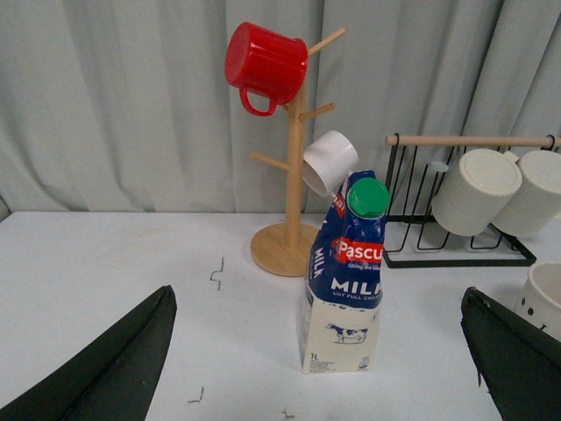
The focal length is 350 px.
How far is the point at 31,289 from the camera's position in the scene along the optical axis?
18.17 inches

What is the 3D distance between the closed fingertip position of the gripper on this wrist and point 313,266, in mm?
230

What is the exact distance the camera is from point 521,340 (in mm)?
77

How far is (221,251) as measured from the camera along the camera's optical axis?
53.9cm

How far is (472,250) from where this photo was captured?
546 millimetres

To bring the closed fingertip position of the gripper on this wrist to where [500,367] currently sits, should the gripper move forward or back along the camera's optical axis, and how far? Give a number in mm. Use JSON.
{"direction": "back", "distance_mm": 17}

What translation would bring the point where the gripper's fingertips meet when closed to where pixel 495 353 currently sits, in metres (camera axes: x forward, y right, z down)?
(-0.016, 0.044, 0.012)

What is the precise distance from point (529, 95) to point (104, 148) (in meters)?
0.641

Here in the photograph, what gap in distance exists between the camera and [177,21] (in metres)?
0.443

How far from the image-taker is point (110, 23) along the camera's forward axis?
0.444m

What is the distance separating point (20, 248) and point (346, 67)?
0.558 meters

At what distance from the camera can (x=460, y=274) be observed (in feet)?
1.643

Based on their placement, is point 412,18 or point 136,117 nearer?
point 412,18

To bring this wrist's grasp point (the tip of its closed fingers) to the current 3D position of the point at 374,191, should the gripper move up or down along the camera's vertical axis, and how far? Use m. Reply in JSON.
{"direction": "up", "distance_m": 0.040}

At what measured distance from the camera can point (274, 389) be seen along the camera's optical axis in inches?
13.44

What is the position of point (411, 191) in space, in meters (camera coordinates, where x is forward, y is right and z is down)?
(0.590, 0.222, -0.041)

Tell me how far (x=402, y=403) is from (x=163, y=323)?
318mm

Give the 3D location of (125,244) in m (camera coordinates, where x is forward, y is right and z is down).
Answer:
(0.551, -0.244, 0.045)

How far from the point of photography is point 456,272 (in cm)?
50.5

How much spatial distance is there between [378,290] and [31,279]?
0.464 metres

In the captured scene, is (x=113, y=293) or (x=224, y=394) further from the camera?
(x=113, y=293)

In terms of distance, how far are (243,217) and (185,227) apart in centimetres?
10.2

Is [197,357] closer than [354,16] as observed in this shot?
Yes

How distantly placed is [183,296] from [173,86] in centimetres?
28.8

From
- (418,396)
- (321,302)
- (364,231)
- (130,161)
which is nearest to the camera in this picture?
(364,231)

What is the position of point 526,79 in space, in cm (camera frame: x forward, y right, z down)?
(48.4, 34.4, -19.1)

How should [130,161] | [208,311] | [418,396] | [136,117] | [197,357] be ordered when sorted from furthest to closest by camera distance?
[130,161] > [136,117] > [208,311] > [197,357] > [418,396]
